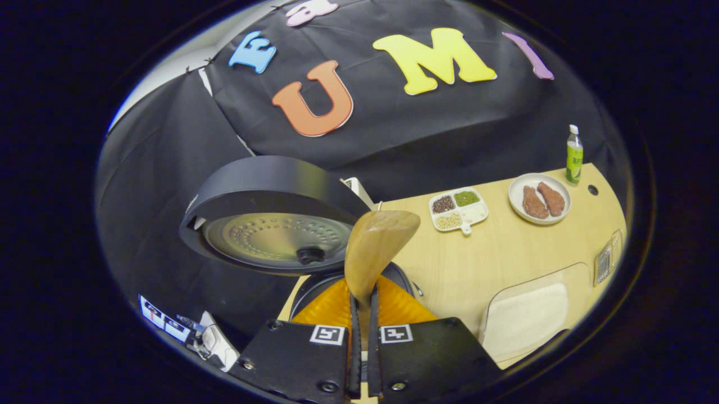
Give the depth of pixel <342, 95> relative to the camera. Roughly is fine.
52 cm.
Work out how far pixel <328, 244> is from the camera's viewpoint. Roughly is fine.
23 cm.
How far do you reckon pixel <342, 111> is from pixel <328, 244>? Roughly is fine.
55 cm.
Please tell me the depth of pixel <327, 255> as seen from the camera. Roughly is fine.
26 cm.
